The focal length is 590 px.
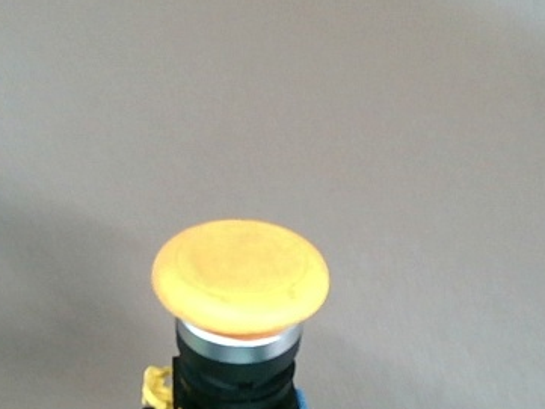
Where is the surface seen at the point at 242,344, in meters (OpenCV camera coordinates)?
(-0.006, 0.029, 0.118)

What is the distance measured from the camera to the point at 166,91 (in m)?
0.287

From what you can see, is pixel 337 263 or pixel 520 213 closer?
pixel 337 263

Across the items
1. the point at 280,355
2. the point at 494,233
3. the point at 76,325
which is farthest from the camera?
the point at 494,233

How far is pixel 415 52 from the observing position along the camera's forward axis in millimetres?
314

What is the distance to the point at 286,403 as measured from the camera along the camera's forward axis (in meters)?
0.135

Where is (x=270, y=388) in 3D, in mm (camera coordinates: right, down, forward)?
(0, 41, 128)

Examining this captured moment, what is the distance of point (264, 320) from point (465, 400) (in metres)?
0.221

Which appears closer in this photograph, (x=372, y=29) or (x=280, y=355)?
(x=280, y=355)

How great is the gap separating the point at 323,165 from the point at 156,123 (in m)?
0.085

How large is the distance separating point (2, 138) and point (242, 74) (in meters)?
0.117

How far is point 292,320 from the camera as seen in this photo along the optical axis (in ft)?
0.383

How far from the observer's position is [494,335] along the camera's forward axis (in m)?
0.302

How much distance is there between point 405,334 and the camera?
293mm

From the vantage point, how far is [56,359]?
0.262 meters

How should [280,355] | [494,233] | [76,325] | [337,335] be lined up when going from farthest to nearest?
[494,233], [337,335], [76,325], [280,355]

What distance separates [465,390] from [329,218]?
0.114 meters

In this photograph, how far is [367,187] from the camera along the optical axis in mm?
300

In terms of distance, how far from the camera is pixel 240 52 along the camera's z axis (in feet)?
0.973

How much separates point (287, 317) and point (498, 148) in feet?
0.783

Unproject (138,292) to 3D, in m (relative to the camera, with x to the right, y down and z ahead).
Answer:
(-0.063, 0.041, 0.272)

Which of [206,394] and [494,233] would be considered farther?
[494,233]
